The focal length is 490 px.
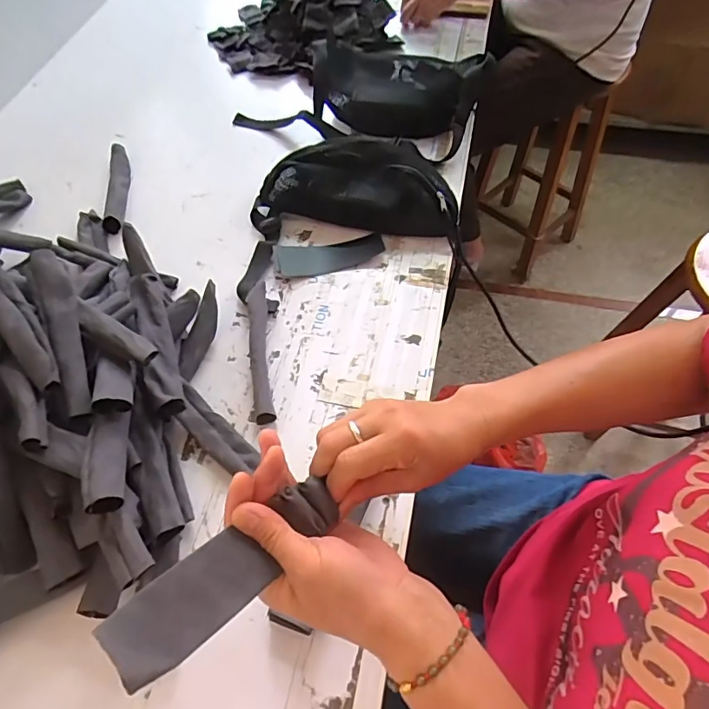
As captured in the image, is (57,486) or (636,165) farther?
(636,165)

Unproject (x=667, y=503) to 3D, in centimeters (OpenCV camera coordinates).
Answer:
(18.7, 8.9, 29.2)

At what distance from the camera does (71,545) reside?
45.3cm

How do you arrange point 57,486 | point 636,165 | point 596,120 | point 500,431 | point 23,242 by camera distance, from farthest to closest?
1. point 636,165
2. point 596,120
3. point 23,242
4. point 57,486
5. point 500,431

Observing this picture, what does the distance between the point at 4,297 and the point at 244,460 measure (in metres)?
0.282

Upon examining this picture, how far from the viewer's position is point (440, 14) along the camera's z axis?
1.008m

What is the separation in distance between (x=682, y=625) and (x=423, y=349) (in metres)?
0.400

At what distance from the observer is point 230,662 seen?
0.433 metres

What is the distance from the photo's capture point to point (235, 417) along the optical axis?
0.566 metres

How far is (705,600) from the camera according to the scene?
23.6 cm

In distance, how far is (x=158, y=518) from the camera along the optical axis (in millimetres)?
466

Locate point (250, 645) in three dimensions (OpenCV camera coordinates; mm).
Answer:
(-93, 261, 438)

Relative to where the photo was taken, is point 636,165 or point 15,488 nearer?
point 15,488

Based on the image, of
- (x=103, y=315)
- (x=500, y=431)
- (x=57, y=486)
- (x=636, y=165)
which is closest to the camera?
(x=500, y=431)

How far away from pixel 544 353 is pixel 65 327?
4.206ft

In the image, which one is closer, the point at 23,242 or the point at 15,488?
the point at 15,488

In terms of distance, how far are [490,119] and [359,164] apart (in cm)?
40.2

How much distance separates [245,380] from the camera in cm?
59.2

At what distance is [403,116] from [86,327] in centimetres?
59.5

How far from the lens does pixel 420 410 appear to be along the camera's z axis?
0.351m

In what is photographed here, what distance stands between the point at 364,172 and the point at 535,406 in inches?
17.78

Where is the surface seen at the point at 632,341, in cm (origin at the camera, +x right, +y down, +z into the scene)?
(23.1, -1.1, 40.6)

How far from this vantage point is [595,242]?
1718mm
